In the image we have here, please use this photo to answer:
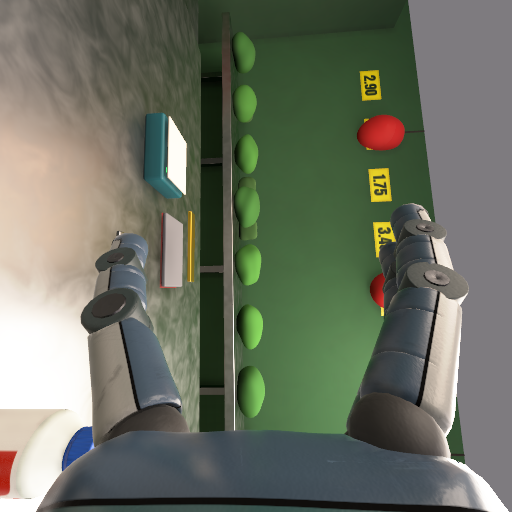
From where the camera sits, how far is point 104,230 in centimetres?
43.6

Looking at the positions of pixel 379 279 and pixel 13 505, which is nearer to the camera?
pixel 13 505

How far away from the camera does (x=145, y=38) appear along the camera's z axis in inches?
24.06

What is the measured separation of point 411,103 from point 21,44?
261.3 cm

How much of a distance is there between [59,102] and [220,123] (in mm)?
2055

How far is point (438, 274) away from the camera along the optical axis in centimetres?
6.8

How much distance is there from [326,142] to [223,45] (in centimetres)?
103.5

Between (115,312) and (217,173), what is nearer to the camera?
(115,312)

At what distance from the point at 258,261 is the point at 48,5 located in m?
1.344

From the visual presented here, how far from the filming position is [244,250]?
1.585 metres

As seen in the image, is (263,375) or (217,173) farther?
(217,173)

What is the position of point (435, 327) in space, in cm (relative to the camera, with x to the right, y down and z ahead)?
(4.0, 1.6, 5.5)

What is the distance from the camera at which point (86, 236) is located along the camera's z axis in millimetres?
392

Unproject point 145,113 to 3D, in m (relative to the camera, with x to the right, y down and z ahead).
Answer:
(-0.268, -0.345, 0.599)

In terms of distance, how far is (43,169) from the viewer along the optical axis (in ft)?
1.053

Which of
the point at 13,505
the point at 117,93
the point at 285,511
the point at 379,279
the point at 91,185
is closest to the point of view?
the point at 285,511

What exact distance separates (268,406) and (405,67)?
3.016m

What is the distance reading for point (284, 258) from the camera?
6.510 ft

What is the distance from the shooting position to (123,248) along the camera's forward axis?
4.16 inches

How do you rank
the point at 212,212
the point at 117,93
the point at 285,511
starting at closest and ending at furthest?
1. the point at 285,511
2. the point at 117,93
3. the point at 212,212

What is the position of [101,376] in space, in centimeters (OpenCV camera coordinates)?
(-3.8, 3.0, 6.1)

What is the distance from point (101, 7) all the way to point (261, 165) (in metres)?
1.713

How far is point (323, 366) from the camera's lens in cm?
186.1
